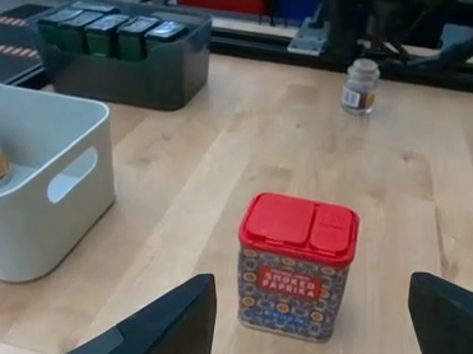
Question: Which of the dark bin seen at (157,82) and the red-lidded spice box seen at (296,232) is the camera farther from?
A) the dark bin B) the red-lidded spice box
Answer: A

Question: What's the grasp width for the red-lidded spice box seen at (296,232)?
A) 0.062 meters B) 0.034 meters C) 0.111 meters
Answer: A

